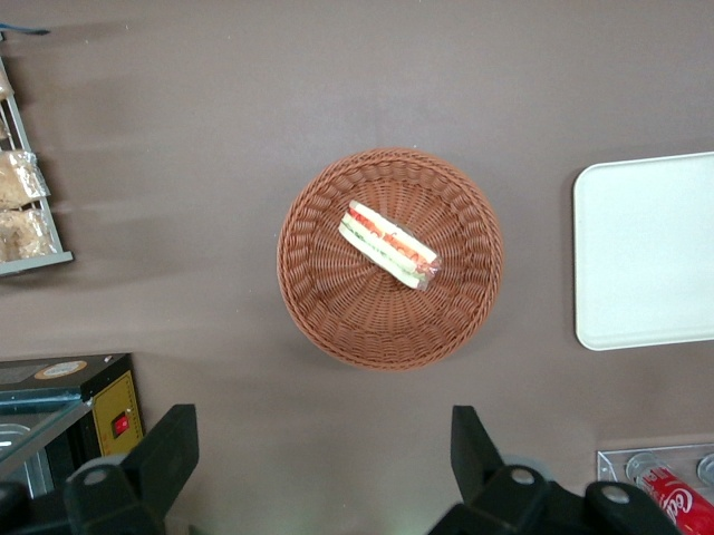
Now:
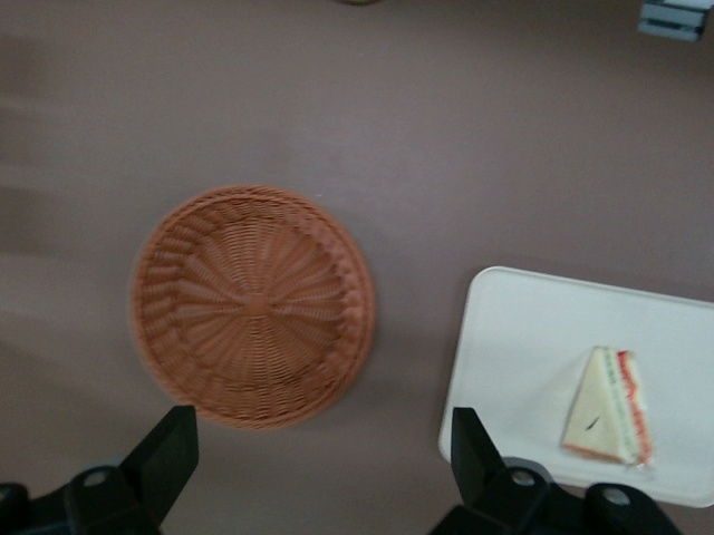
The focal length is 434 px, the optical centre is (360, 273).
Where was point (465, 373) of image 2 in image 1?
[586, 269]
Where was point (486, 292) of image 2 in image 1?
[590, 191]
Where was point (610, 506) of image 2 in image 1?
on the gripper
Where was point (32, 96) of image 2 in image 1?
[131, 131]
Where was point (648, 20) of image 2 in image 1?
out of view
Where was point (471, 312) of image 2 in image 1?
[579, 213]
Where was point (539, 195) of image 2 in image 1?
[619, 86]
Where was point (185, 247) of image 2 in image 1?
[310, 227]
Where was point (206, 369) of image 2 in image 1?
[357, 329]
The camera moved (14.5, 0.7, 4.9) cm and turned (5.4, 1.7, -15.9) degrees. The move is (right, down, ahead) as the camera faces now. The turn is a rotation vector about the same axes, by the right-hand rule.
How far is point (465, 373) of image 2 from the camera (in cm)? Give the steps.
Match in image 1: (586, 269)
Lens distortion: small
With the camera's turn undone = (586, 269) rotated by (-5.4, -1.7, 15.9) degrees = (559, 369)
Shift in x = 559 − 465 = 94 px
Pixels from centre = 559 − 360 = 199 px
Depth = (focal length × move right − pixels from centre × move ahead) / shift = (434 × 14.5 − 199 × 4.9) / 94 = (6293 − 975.1) / 94 = 5317.9 / 94 = 56.6 cm
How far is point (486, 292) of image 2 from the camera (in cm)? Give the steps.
Match in image 1: (590, 191)
Lens distortion: small
With the camera's turn undone = (590, 191) rotated by (-5.4, -1.7, 15.9) degrees = (580, 296)
Shift in x = 580 − 486 = 94 px
Pixels from centre = 580 − 360 = 220 px
Depth = (focal length × move right − pixels from centre × move ahead) / shift = (434 × 14.5 − 220 × 4.9) / 94 = (6293 − 1078) / 94 = 5215 / 94 = 55.5 cm
